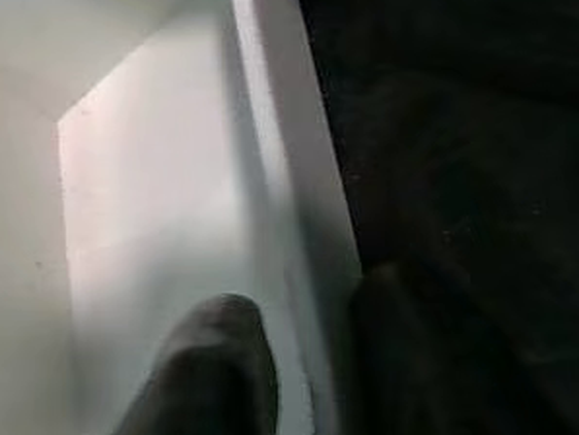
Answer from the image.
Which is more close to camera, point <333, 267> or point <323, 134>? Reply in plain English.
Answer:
Comparing how far point <333, 267> and point <323, 134> are from the camera, the nearer is point <333, 267>.
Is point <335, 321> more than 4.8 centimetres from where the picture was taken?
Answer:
yes
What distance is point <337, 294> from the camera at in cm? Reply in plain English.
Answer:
From where the picture was taken, point <337, 294> is about 9.6 centimetres away.
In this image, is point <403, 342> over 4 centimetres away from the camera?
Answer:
yes
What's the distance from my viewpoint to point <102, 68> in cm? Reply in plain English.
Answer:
Along the camera's viewing axis, point <102, 68> is 17.2 centimetres out.
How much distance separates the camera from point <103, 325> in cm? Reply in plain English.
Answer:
Measured from the camera, point <103, 325> is 15.2 centimetres away.
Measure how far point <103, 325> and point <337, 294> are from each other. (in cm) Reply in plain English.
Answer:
distance from point <103, 325> to point <337, 294> is roughly 7.0 centimetres
